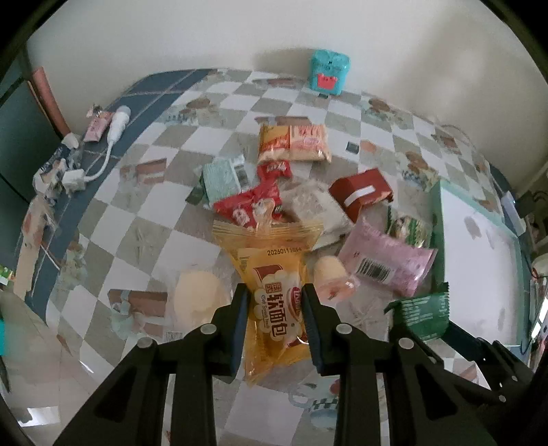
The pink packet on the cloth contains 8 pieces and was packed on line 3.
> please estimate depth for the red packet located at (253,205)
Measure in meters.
0.199
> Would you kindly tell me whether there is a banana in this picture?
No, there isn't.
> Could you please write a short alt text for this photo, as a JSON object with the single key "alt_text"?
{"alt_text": "A dark gripper holds an item above a checked, floral-patterned cloth with assorted packaged goods on it."}
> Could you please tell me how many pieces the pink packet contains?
The pink packet contains 8 pieces.
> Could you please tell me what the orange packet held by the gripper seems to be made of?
Shiny plastic film
